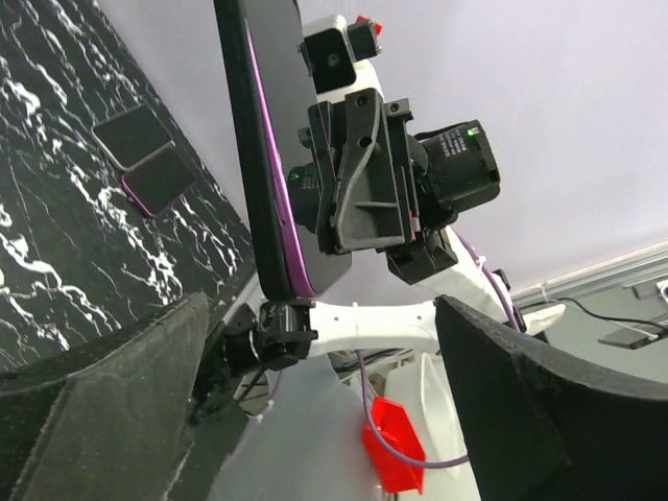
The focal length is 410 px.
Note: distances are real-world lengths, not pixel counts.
- the point at (351, 466) distance from the point at (375, 51): 76.6 centimeters
- the point at (265, 268) distance from the point at (530, 242): 70.8 centimeters
- the point at (397, 205) distance from the point at (234, 404): 44.8 centimeters
- the point at (351, 466) range from camera: 80.2 centimeters
- the point at (234, 404) to the point at (397, 205) depth separation: 33.0 centimeters
- the point at (254, 480) distance to camera: 56.4 centimeters
- the point at (530, 242)-the point at (265, 268) closer to camera: The point at (265, 268)
- the point at (375, 51) depth estimate: 27.7 centimeters
